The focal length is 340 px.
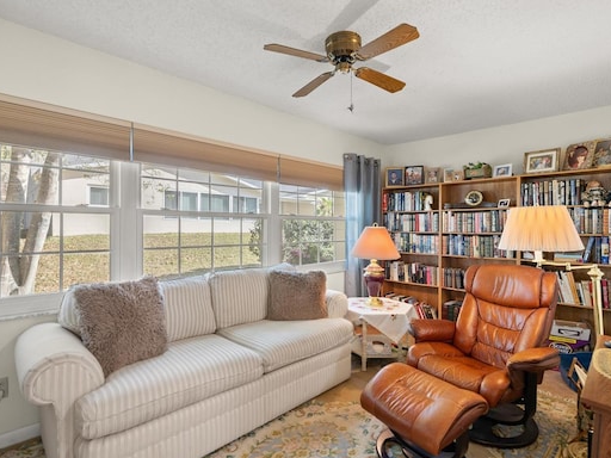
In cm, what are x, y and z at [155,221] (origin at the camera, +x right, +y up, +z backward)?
(-120, 6, -274)

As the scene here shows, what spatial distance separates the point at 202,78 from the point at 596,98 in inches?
134

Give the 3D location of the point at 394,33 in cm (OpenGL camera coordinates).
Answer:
(41, 91, -156)

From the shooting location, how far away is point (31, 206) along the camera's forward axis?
7.17 ft

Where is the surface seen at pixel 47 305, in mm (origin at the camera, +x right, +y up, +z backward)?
(-1644, -488, -2196)

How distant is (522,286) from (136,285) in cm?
252

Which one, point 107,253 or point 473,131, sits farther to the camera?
point 473,131

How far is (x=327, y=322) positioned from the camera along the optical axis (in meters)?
2.68

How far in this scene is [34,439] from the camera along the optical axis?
6.83ft

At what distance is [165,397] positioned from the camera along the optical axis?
171 centimetres

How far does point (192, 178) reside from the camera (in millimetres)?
2959

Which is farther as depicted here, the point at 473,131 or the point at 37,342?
the point at 473,131

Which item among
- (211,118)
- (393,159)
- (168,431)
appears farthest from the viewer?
(393,159)

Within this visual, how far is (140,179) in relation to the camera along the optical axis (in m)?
2.61

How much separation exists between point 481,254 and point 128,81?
3.70 m

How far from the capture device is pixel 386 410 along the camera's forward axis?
1.75 metres

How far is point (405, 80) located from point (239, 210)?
1841 millimetres

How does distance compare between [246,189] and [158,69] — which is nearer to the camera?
[158,69]

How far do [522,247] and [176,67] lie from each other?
2.70 m

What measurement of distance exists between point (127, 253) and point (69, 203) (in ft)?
1.64

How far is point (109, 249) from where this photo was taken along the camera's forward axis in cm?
249

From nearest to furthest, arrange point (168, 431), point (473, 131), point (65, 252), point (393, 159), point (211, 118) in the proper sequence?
point (168, 431) → point (65, 252) → point (211, 118) → point (473, 131) → point (393, 159)

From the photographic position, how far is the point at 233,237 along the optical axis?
3.26 meters
